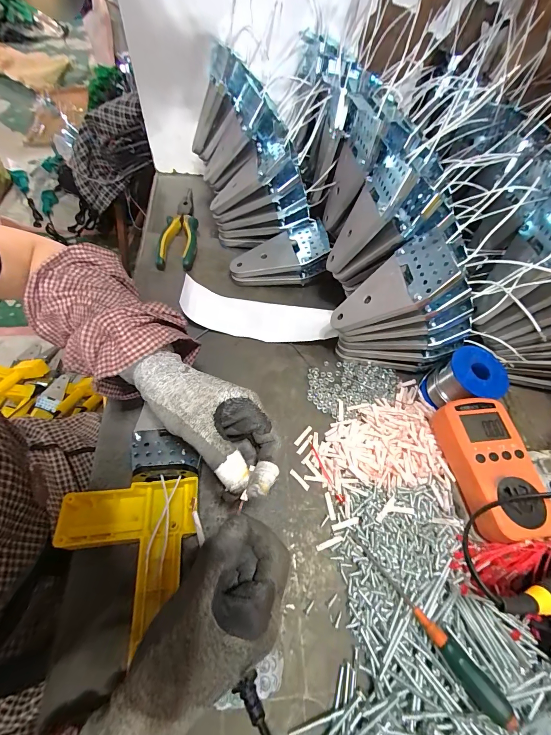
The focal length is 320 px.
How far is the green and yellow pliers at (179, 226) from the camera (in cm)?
49.4
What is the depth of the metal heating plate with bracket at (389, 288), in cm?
32.7
